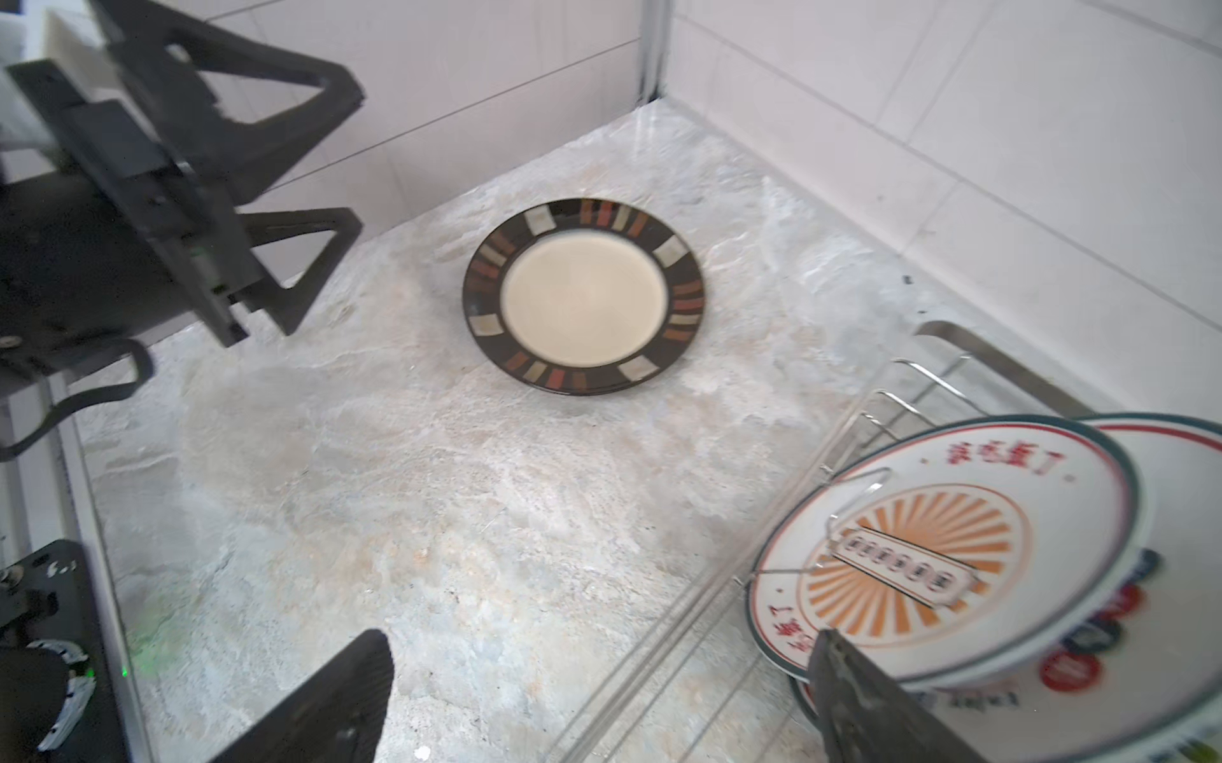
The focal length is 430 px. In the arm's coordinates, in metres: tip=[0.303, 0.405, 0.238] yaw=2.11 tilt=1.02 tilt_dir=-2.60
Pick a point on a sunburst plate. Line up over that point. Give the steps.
Sunburst plate: pixel (927, 554)
Spot straight below the gripper: (583, 680)
Gap right in the image ~ 0.170 m
Gap up in the image ~ 0.047 m
Image right, in the arm's axes = (cos(yaw), sin(yaw)) = (cos(2.11), sin(2.11)) = (-0.513, 0.858)
Image up, in the arm's axes = (-sin(yaw), cos(yaw)) = (-0.858, -0.513)
Move = gap right * image right + gap up * image up = 0.170 * (-0.513, 0.858) + 0.047 * (-0.858, -0.513) = (-0.128, 0.122) m
Target = tip + move = (0.303, 0.405) + (-0.128, 0.122) = (0.175, 0.527) m
Distance to move = sqrt((-0.128)**2 + 0.122**2) = 0.177 m
Lined up before moving (within 0.02 m)? 0.177 >= 0.02, so no
